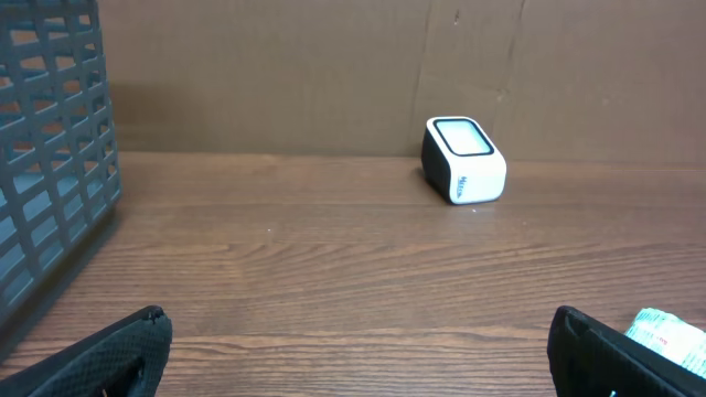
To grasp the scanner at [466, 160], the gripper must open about 12.0 cm.
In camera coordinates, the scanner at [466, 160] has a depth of 48.5 cm.
